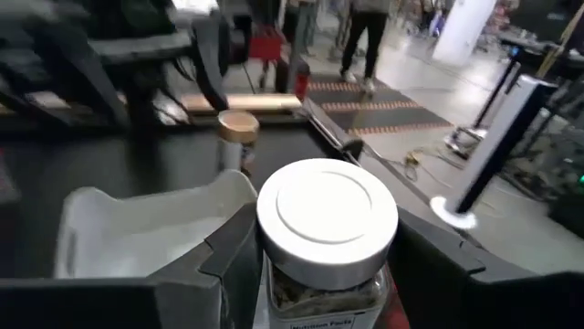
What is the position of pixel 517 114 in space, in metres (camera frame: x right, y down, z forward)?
(1.134, -0.262, 1.490)

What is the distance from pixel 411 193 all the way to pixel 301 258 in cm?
217.1

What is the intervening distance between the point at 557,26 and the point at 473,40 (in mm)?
2061

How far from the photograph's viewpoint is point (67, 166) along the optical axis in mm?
468

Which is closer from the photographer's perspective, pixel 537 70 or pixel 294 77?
pixel 537 70

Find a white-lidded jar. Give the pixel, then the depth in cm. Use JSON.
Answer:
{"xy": [326, 239], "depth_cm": 8.1}

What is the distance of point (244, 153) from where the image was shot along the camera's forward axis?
0.460 m

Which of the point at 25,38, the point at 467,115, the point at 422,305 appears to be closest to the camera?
the point at 422,305

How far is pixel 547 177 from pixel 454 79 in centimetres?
228.2

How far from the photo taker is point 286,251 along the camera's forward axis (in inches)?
3.16

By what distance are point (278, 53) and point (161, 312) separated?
3.078m

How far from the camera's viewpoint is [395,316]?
12.15 inches

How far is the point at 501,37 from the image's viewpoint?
2518 mm

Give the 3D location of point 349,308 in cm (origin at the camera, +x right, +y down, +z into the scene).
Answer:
(1.7, 4.4, 9.0)

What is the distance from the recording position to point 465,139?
2853 mm

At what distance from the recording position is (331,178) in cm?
10.3

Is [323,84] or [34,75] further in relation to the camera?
[323,84]

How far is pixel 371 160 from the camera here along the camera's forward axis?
2.356 m
